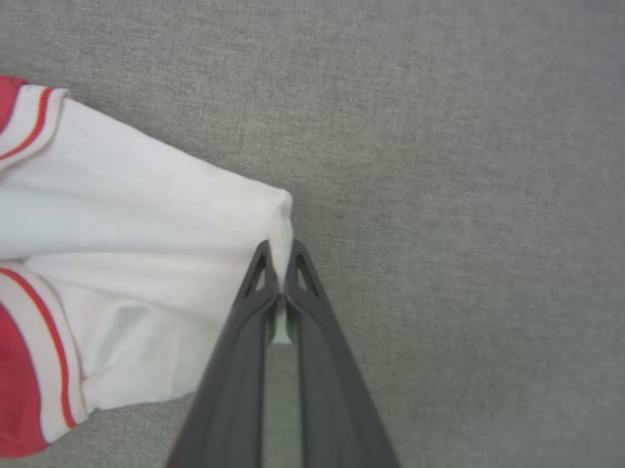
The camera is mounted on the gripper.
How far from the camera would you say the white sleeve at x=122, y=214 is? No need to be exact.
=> 110 mm
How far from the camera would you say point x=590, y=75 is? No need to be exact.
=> 164 mm
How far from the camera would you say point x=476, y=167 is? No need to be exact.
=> 148 mm
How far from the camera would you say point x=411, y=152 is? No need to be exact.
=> 144 mm
